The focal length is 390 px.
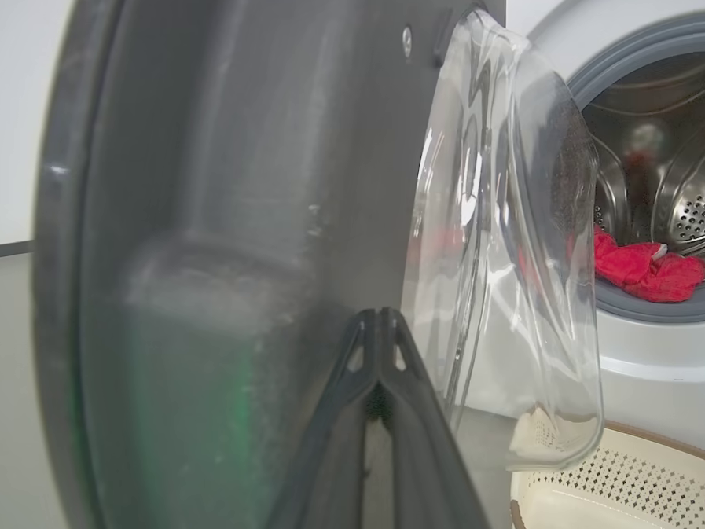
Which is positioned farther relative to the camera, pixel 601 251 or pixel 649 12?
pixel 601 251

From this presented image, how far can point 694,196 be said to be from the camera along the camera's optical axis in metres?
0.641

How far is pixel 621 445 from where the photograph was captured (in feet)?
1.635

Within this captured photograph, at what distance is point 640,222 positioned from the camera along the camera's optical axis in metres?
0.704

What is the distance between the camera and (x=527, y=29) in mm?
382

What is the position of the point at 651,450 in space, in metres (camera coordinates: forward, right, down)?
(0.478, 0.419, 0.262)

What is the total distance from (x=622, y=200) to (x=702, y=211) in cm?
13.7

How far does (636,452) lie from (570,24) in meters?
0.561

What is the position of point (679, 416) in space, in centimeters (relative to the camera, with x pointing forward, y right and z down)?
(45.7, 44.1, 20.6)

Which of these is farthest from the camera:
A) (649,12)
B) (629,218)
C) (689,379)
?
(629,218)

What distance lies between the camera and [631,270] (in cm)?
47.6

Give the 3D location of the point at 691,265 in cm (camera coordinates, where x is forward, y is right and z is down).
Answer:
(45.1, 44.4, 0.0)

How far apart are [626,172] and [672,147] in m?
0.084

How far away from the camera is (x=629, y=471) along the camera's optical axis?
1.650ft

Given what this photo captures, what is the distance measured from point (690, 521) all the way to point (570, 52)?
0.641 m

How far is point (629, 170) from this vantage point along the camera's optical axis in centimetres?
68.5

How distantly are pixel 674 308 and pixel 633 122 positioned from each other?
40.7cm

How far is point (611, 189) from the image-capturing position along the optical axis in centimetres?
71.0

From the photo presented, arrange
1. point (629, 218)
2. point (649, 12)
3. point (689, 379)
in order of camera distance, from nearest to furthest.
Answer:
point (649, 12) < point (689, 379) < point (629, 218)

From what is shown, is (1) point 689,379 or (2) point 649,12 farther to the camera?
(1) point 689,379

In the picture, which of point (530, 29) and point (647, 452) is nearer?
point (530, 29)

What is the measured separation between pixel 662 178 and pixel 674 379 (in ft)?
1.337

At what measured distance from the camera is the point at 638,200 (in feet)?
2.269
